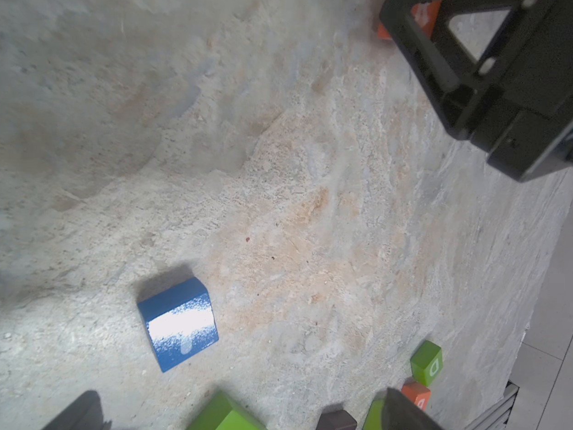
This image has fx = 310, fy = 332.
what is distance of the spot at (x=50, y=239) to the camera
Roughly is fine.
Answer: about 10 centimetres
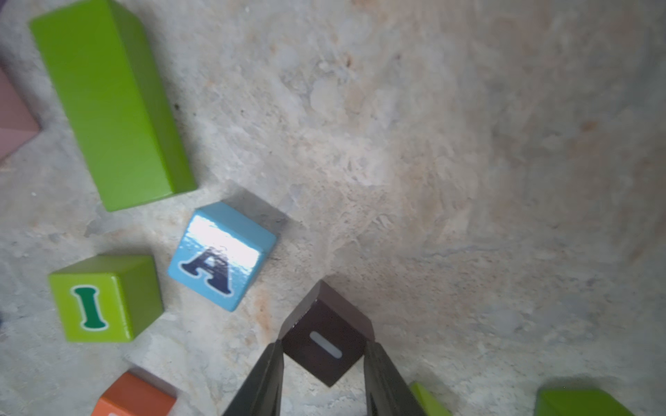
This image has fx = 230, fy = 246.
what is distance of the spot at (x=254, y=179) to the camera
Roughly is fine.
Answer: about 10 centimetres
